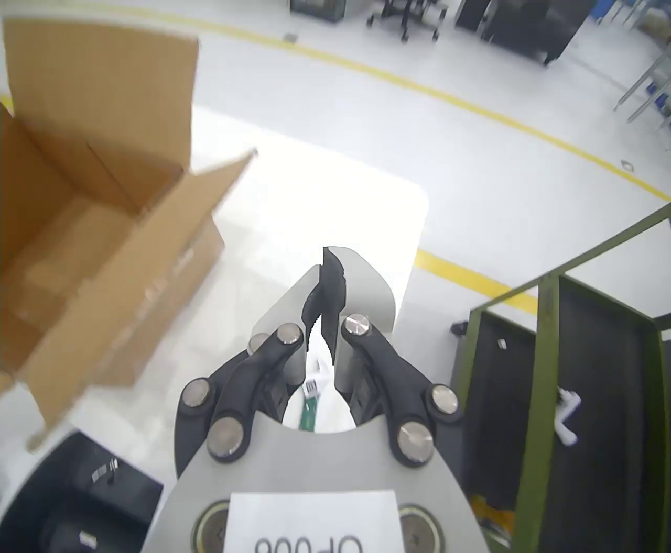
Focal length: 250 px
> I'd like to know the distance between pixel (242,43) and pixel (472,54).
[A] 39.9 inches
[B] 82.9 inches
[B]
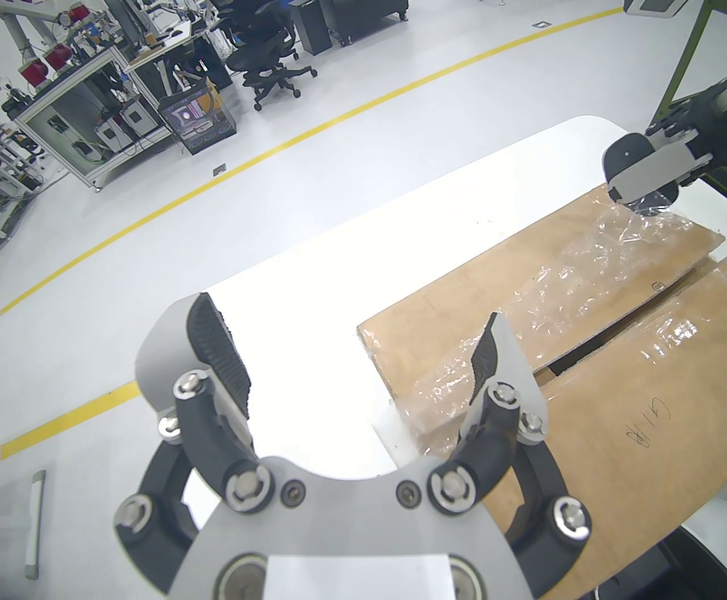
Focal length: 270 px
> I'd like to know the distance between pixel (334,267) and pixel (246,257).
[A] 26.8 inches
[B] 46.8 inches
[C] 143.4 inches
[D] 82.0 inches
[B]
